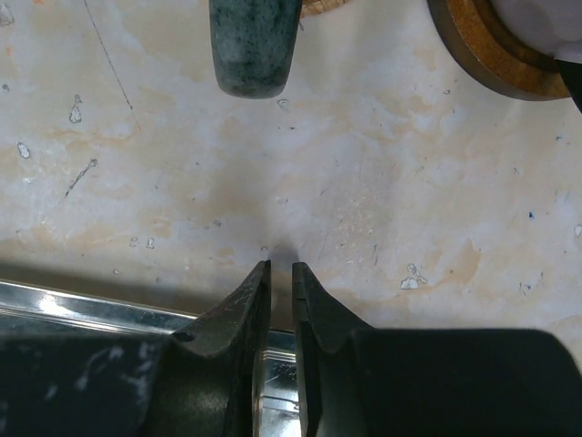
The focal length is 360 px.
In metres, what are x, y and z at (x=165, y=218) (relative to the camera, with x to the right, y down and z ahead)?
(-0.051, -0.001, 0.144)

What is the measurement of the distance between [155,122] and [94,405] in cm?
12.5

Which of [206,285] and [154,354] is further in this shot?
[206,285]

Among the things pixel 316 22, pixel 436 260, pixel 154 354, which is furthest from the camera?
pixel 436 260

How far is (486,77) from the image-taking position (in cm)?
14.1

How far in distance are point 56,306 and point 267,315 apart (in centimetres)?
8.4

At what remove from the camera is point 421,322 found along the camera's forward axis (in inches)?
6.49

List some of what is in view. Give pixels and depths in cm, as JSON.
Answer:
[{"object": "dark coaster", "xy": [486, 55], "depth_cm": 13.4}]

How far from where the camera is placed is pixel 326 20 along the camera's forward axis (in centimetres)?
13.6

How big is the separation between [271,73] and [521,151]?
0.13 meters

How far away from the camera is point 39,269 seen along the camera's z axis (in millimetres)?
142

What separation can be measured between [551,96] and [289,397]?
16.9 cm

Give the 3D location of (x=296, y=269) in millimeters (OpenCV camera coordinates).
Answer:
(2, 18, 136)

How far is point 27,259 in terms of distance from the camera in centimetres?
14.1

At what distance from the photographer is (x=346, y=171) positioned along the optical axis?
5.83 inches

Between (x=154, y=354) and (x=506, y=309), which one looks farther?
(x=506, y=309)

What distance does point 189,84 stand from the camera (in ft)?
0.45

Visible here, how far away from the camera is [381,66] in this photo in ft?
0.46
